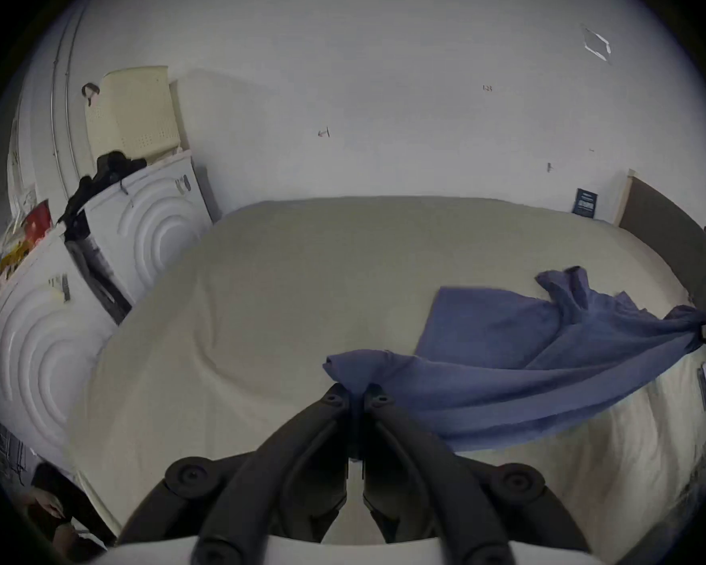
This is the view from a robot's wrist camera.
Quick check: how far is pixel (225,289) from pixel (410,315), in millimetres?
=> about 384 mm
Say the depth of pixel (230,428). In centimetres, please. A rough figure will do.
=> about 22 cm
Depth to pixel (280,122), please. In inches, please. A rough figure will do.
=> about 30 in
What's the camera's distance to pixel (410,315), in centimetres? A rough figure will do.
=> about 35 cm
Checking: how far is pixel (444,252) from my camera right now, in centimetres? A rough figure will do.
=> about 48 cm
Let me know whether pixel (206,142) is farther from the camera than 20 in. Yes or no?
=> yes
